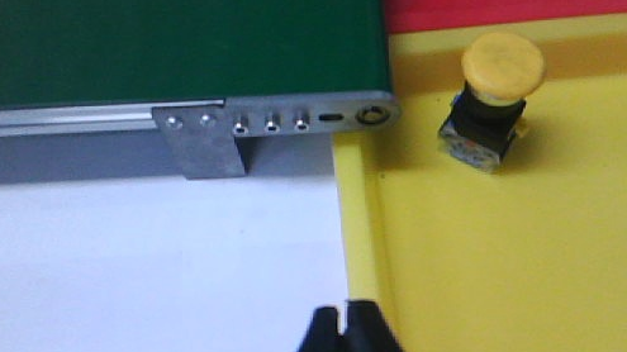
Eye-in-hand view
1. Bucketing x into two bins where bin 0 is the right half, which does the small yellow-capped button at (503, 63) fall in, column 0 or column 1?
column 0
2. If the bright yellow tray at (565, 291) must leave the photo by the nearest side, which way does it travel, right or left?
right
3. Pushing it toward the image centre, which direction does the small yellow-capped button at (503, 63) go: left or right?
left
